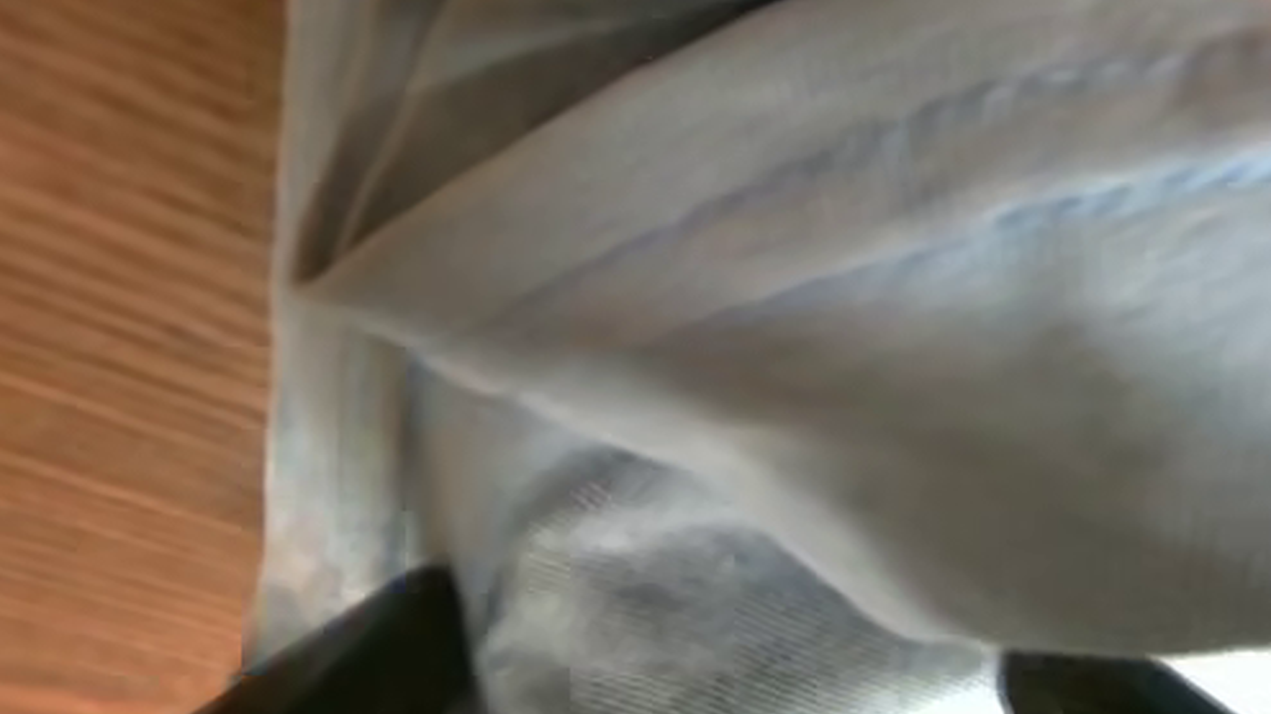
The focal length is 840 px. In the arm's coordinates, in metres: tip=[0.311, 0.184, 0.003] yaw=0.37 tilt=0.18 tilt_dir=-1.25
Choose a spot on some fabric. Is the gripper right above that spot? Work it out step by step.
Fabric: pixel (915, 319)
Spot straight below the gripper: (728, 613)
Error right in the picture: about 0.017 m
Error up in the picture: about 0.038 m
Picture right, in the arm's axes = (cos(yaw), sin(yaw)) = (cos(0.37), sin(0.37)) = (0.932, 0.362)
Picture up, in the arm's axes = (-sin(yaw), cos(yaw)) = (-0.362, 0.932)
Move = error right * picture right + error up * picture up = 0.017 * (0.932, 0.362) + 0.038 * (-0.362, 0.932) = (0.002, 0.042) m
New position = tip + move = (0.311, 0.184) + (0.002, 0.042) = (0.313, 0.226) m
Distance to move = sqrt(0.002^2 + 0.042^2) = 0.042 m
Lined up (within 0.02 m)? 0.042 >= 0.02, so no
